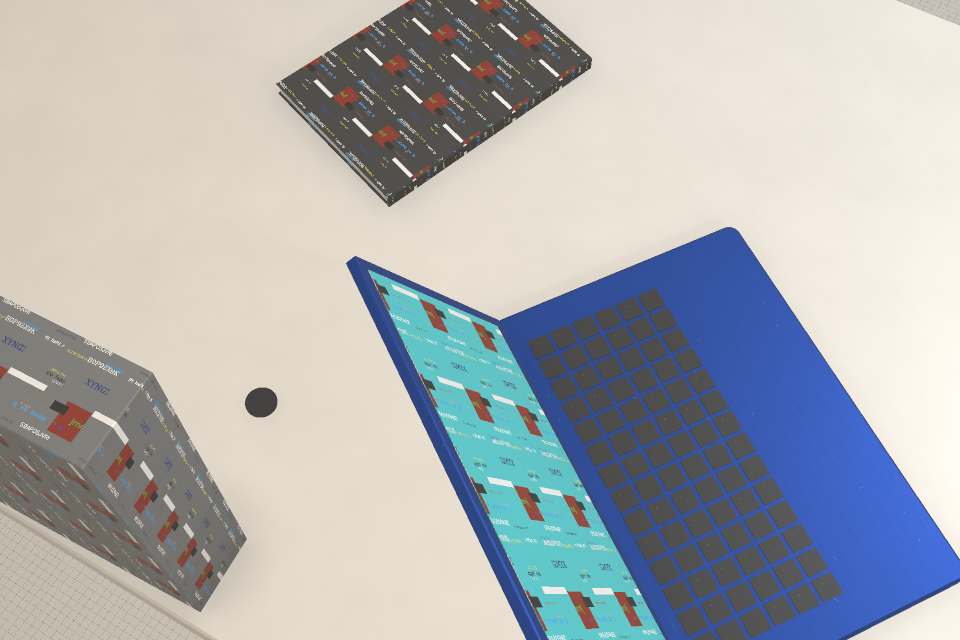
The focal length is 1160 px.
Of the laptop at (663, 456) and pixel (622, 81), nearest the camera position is the laptop at (663, 456).
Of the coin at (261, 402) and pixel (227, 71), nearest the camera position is the coin at (261, 402).
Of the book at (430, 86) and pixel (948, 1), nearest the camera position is the book at (430, 86).
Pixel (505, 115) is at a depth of 0.982 metres.
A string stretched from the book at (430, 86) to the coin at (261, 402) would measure 0.315 metres.
